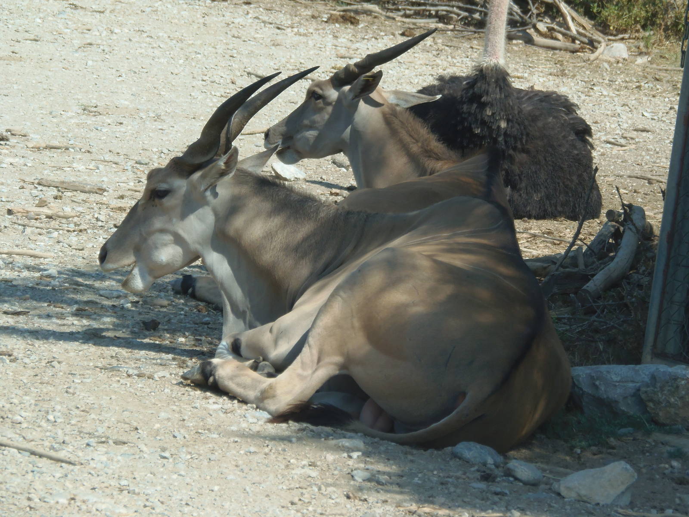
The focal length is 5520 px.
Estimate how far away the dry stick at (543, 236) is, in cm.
2332.1
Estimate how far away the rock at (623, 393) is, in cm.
1982.8
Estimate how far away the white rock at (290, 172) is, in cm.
2340.6
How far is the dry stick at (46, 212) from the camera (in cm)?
2280.2
